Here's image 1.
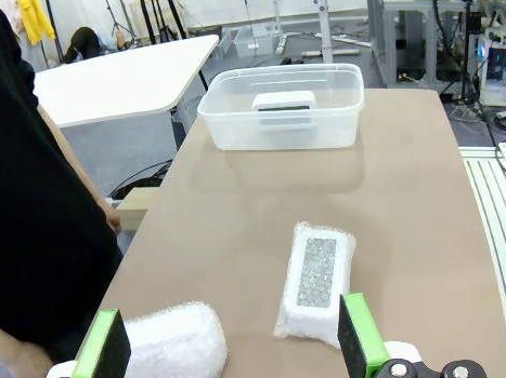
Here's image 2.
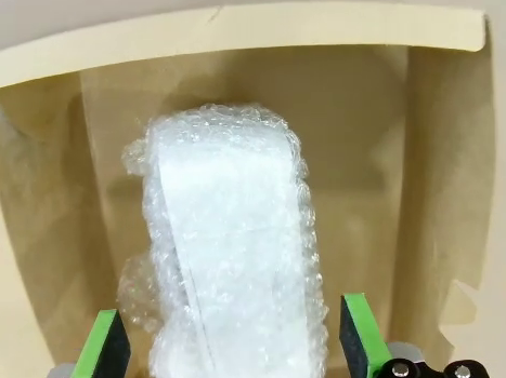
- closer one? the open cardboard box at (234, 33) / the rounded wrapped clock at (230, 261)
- Of the open cardboard box at (234, 33) and the rounded wrapped clock at (230, 261), the one in front from the camera's view is the open cardboard box.
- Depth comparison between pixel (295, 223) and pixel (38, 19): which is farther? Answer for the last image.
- Given pixel (295, 223) and pixel (38, 19), the farther one from the lens is pixel (38, 19).
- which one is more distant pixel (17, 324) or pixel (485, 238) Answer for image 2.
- Of pixel (17, 324) and pixel (485, 238), the one sitting further away is pixel (17, 324).
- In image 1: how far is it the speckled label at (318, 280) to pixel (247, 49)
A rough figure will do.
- A string stretched from the speckled label at (318, 280) to pixel (247, 49) would measure 3.3 meters.
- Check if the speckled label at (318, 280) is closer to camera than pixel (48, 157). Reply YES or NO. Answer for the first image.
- YES
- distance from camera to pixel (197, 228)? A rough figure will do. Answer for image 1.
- The range from the camera to pixel (197, 228) is 0.7 meters.
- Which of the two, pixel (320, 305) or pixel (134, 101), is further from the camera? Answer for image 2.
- Of pixel (320, 305) and pixel (134, 101), the camera is farther from pixel (134, 101).
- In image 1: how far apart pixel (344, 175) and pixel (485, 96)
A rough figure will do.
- Taking depth into account, pixel (344, 175) and pixel (485, 96) are 2.1 meters apart.
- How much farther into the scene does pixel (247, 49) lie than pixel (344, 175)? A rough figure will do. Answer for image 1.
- Pixel (247, 49) sits deeper in the scene than pixel (344, 175), by 2.8 meters.
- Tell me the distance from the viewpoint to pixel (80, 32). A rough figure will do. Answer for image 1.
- From the look of it, pixel (80, 32) is 3.9 meters from the camera.
